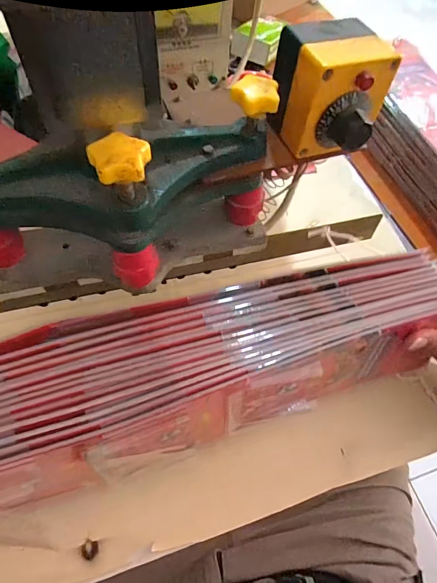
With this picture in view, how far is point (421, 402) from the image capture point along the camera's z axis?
15.28 inches

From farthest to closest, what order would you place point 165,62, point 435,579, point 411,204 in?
point 435,579
point 411,204
point 165,62

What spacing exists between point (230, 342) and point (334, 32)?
0.252m

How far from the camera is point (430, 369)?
1.305 feet

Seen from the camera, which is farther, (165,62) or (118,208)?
(165,62)

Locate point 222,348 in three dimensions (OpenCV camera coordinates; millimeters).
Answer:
(3, 44, 276)

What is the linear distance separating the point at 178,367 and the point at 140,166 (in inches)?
5.67

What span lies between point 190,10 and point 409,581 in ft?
2.466

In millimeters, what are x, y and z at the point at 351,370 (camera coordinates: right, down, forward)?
(123, 74, 336)

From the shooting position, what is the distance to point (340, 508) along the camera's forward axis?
19.15 inches

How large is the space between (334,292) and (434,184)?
31.7cm

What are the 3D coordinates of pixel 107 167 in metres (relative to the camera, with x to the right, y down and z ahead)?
(-0.065, -0.072, 0.211)

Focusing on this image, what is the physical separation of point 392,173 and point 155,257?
1.463ft

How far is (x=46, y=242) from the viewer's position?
333 millimetres

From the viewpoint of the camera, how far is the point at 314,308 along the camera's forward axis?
0.300m

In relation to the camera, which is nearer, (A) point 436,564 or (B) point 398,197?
(B) point 398,197

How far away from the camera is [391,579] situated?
44.1 centimetres

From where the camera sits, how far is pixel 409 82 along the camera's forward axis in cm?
56.2

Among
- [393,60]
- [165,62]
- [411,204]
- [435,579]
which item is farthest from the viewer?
[435,579]

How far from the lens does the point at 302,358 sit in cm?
28.0

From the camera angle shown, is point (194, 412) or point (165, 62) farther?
point (165, 62)

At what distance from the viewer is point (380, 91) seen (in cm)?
27.8

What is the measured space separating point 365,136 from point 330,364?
0.189 m
